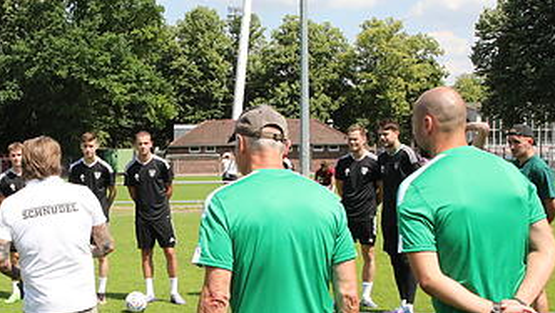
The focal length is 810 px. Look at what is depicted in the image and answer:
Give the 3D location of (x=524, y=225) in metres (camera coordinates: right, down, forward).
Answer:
(1.08, 0.31, 3.74)

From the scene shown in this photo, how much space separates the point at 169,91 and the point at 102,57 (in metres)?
16.2

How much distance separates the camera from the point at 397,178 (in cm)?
975

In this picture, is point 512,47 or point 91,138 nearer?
point 91,138

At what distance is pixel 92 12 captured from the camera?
194 ft

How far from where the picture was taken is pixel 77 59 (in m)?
55.6

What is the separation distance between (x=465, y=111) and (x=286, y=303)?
120cm

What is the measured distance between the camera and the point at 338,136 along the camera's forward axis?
7373 centimetres

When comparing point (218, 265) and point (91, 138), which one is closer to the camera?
point (218, 265)

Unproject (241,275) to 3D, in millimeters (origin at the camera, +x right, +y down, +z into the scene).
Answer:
(-154, 505, 3441)

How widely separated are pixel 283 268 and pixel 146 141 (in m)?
7.69

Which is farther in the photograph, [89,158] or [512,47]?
[512,47]

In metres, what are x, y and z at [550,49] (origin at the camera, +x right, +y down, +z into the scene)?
(17.20, -6.67, 55.00)

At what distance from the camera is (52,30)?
56.0 meters

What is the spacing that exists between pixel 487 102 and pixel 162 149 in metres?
32.1

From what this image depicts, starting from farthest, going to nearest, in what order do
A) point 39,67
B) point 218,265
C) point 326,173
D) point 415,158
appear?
point 39,67 → point 326,173 → point 415,158 → point 218,265

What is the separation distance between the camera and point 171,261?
11.5 metres

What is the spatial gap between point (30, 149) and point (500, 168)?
311 centimetres

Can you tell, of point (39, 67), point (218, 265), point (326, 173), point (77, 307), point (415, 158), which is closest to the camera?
point (218, 265)

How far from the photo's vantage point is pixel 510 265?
3.69 m

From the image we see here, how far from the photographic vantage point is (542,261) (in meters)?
3.83

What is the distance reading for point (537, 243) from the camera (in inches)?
153

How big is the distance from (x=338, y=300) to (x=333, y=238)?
30cm
